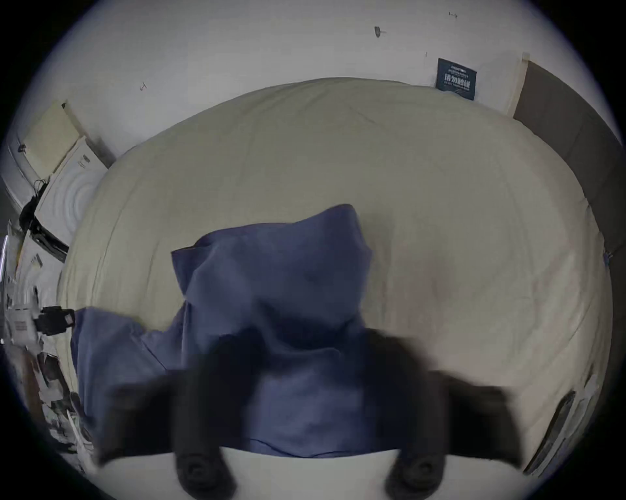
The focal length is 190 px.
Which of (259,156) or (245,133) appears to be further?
(245,133)

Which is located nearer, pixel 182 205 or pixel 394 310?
pixel 394 310

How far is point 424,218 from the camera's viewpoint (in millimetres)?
149

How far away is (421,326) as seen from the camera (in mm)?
112

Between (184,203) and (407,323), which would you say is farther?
(184,203)

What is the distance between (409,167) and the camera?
0.594ft

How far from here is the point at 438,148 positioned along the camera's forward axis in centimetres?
19.4

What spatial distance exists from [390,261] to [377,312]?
0.136 feet

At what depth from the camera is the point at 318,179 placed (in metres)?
0.19

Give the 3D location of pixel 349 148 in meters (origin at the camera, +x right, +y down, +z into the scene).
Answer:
(0.046, -0.128, 0.208)

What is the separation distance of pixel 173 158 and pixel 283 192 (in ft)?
1.11

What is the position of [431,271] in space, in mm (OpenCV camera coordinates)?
(94, 17, 128)

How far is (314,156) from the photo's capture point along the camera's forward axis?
0.685ft

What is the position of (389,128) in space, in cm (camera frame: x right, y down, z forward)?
(11.5, -18.4, 22.5)

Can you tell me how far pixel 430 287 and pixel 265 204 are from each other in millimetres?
170

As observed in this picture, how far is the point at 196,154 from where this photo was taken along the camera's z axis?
0.913 feet

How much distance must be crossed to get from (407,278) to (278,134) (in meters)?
0.27

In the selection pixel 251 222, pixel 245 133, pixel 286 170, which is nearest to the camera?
pixel 251 222

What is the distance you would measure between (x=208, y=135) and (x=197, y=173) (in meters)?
0.16

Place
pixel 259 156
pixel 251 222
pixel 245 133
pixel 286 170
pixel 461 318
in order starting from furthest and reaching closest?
pixel 245 133 > pixel 259 156 > pixel 286 170 > pixel 251 222 > pixel 461 318

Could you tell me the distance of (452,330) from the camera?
10.5 cm

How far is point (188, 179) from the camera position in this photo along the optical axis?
0.784 ft

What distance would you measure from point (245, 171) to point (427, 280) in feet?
0.77
